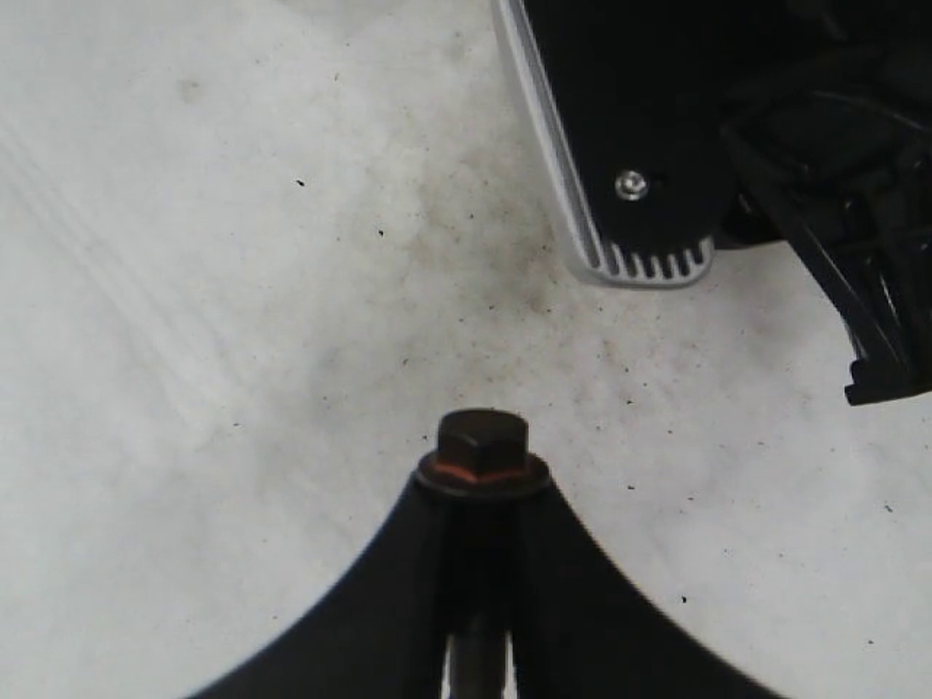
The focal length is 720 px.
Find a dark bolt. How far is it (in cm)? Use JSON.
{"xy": [481, 443], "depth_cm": 10.4}
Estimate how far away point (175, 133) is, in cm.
25.7
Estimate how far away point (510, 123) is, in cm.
26.6
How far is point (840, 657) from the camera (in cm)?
24.1
